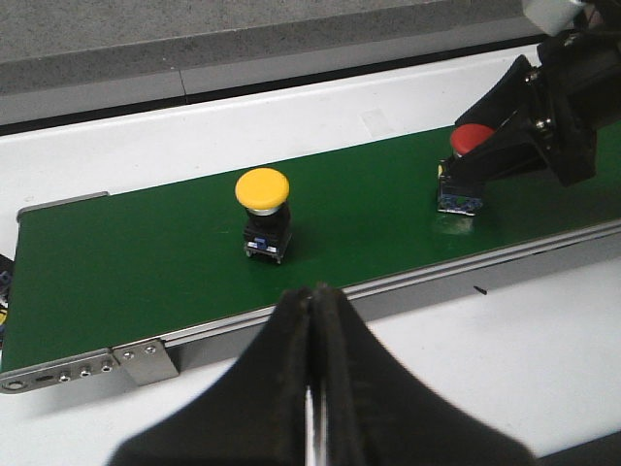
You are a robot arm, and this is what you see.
**Distance from camera: which is greater, the green conveyor belt or the yellow button at pixel (262,188)?
A. the yellow button
B. the green conveyor belt**
B

**Measure the yellow button at pixel (262,188) to the green conveyor belt at pixel (128,267), straight line.
A. 290 millimetres
B. 413 millimetres
C. 142 millimetres
D. 203 millimetres**
C

**check: width of the yellow button at pixel (262,188) < 90 millimetres?
A. No
B. Yes**
B

